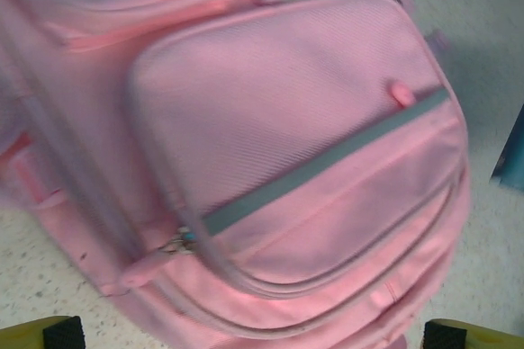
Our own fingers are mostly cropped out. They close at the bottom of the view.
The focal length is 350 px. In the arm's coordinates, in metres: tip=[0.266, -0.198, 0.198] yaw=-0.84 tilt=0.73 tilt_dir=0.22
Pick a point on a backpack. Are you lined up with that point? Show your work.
Backpack: pixel (243, 158)
Spot straight below the gripper: (177, 300)
Offset right in the image ≈ 0.027 m
Offset up in the image ≈ 0.070 m
Image right, in the arm's axes = (cos(yaw), sin(yaw)) = (cos(-0.84), sin(-0.84)) = (0.667, -0.745)
Image up, in the arm's axes = (-sin(yaw), cos(yaw)) = (0.745, 0.667)
Move = offset right · image right + offset up · image up = 0.027 · (0.667, -0.745) + 0.070 · (0.745, 0.667) = (0.070, 0.027) m
Goal = tip + move = (0.266, -0.198) + (0.070, 0.027) = (0.336, -0.171) m
Length of the move = √(0.070² + 0.027²) = 0.075 m
Lined up (within 0.02 m)? 0.075 ≥ 0.02, so no
